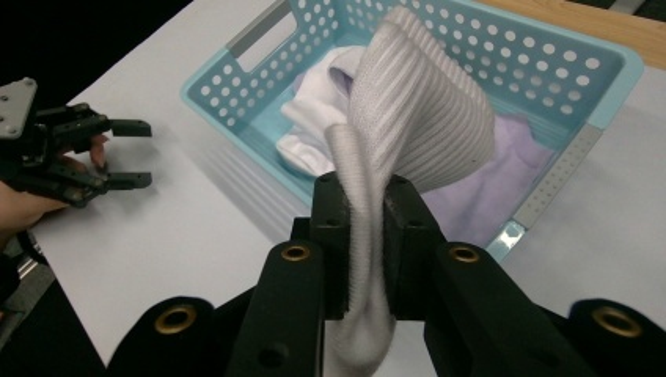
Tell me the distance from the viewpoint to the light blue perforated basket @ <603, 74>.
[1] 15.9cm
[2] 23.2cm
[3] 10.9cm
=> 2
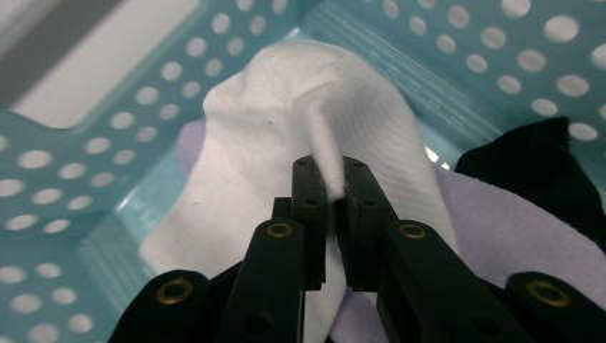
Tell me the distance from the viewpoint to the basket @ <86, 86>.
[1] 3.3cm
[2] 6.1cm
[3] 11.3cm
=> 3
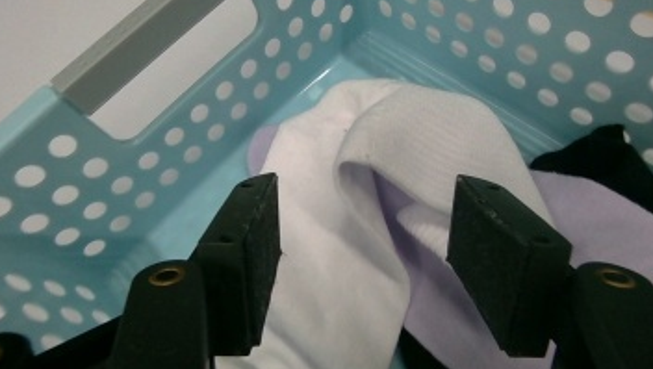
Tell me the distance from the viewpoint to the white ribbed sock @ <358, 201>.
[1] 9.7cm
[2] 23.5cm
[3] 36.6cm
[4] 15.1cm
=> 4
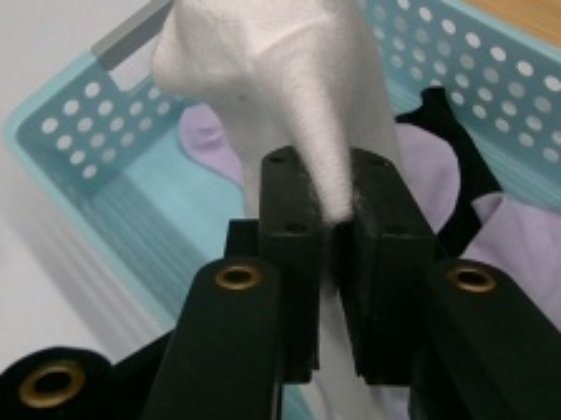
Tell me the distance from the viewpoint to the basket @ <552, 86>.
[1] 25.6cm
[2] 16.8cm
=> 1
